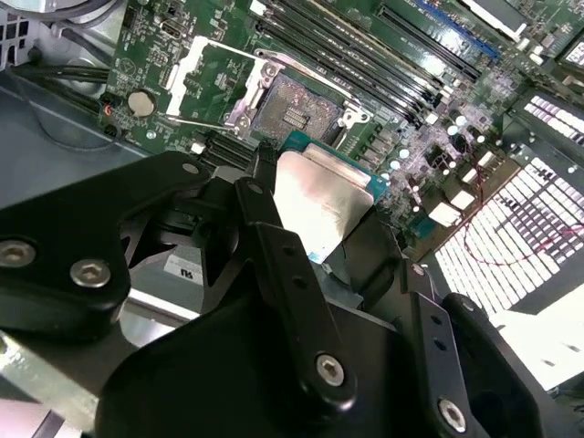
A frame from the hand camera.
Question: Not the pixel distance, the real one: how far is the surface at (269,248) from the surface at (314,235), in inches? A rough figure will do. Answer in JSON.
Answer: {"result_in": 3}

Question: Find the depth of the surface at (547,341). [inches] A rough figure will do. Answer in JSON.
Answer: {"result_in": 19}

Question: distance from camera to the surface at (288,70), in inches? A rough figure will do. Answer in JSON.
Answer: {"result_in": 11}

